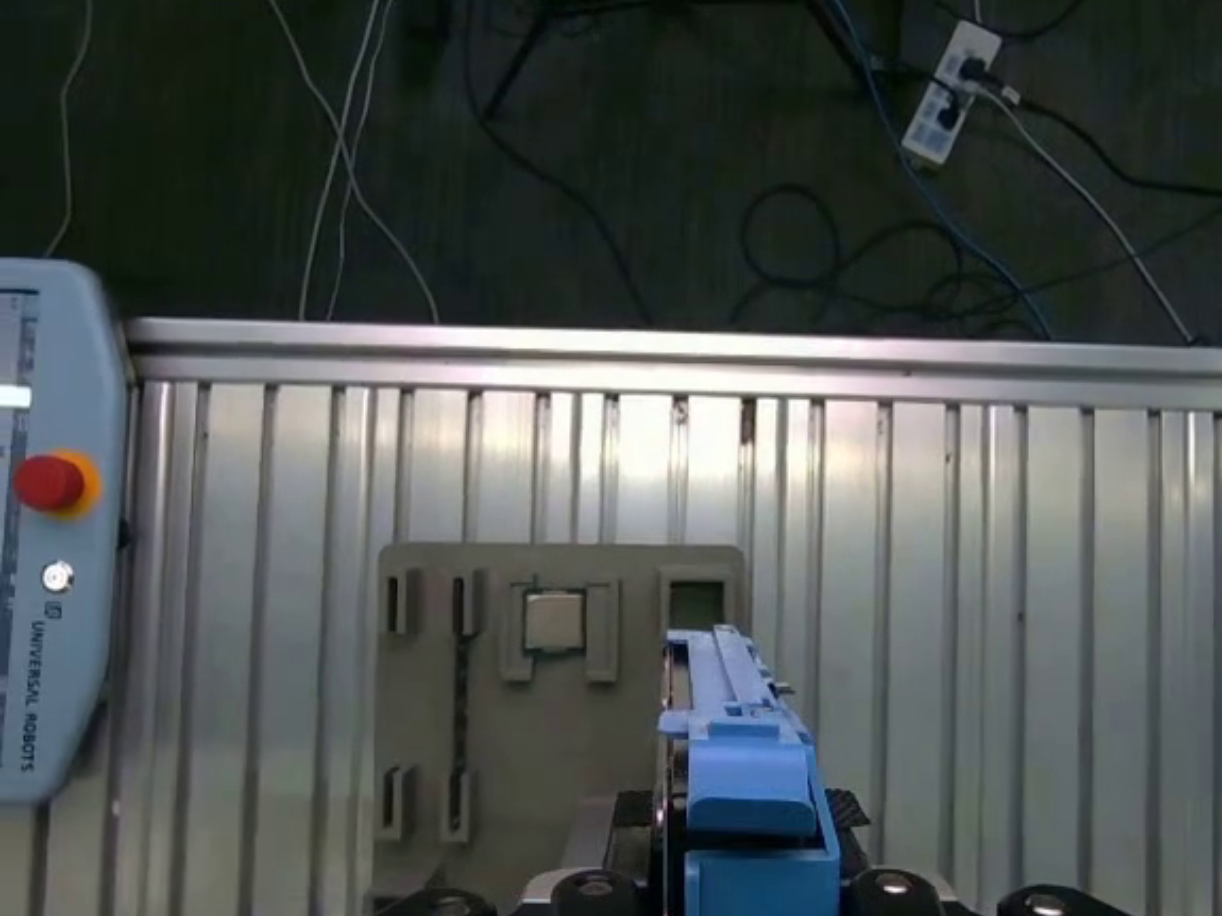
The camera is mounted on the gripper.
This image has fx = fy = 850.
**Question:** I'm about to grab the small square processor chip. How wide is it? A rough figure will do. Answer in a sentence.
**Answer:** My estimate is 3 centimetres.

**Question:** How far away from the viewer does the teach pendant sit? A rough figure will do. Answer in a sentence.
**Answer:** It's roughly 45 centimetres from the lens.

**Question:** What's the range from the camera to the grey fixture tray? A rough figure will do. Tell me briefly.
**Answer:** Estimated at 47 centimetres.

**Question:** Estimate the distance between the camera and the small square processor chip. A rough figure will do. Tell me briefly.
**Answer:** About 47 centimetres from the camera.

**Question:** I'd like to know the distance between the grey fixture tray at column 436, row 689 and the teach pendant at column 43, row 562. A rough figure will do. Tell me briefly.
**Answer:** Close to 22 centimetres.

